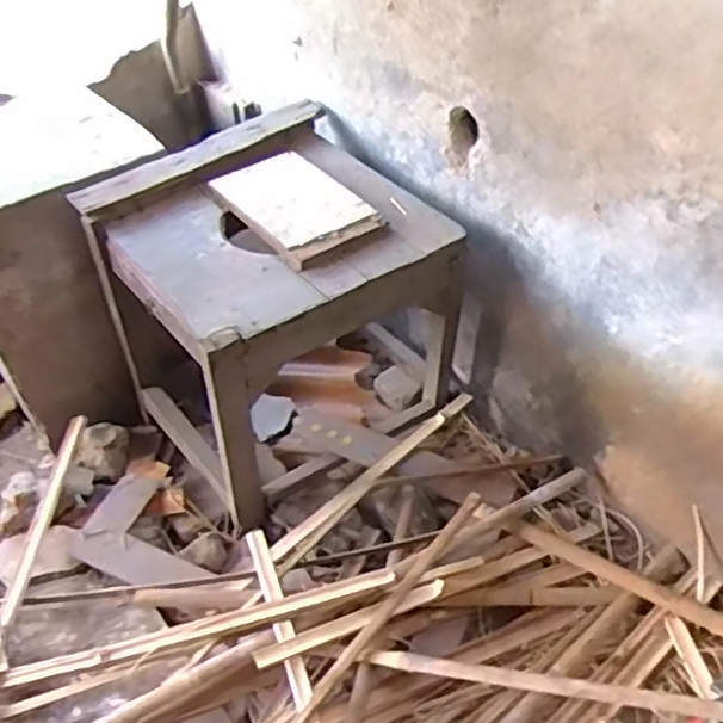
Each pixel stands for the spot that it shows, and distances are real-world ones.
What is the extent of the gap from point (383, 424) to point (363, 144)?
477 millimetres

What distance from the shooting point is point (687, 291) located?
89.9 cm

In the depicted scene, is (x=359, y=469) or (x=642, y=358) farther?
(x=359, y=469)

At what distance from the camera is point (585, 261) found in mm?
1005

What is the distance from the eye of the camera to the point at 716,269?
0.85 metres

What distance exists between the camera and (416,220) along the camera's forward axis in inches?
44.25

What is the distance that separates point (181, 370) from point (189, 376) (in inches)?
0.67

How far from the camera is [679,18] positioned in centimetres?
75.8

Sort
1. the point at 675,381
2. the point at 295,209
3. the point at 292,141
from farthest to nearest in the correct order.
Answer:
the point at 292,141
the point at 295,209
the point at 675,381

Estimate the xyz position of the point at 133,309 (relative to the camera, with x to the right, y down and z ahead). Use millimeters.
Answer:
(-379, -86, 1255)

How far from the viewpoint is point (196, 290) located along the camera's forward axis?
1.00 m

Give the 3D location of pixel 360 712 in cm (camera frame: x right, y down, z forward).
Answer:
(-0.1, 45.4, 97.8)

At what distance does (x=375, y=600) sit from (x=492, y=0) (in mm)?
794

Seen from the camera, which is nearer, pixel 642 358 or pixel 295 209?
pixel 642 358

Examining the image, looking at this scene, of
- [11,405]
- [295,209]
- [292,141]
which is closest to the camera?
[295,209]

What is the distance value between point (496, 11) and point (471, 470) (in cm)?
67.6

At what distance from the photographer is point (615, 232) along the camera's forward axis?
93.5 cm

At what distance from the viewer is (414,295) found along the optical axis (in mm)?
1076

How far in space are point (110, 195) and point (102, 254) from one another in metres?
0.10

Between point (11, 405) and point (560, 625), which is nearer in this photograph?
point (560, 625)

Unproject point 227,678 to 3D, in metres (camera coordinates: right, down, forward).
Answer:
(-0.178, 0.420, 1.004)

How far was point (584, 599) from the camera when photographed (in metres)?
1.08

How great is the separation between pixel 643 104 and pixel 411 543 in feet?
2.15
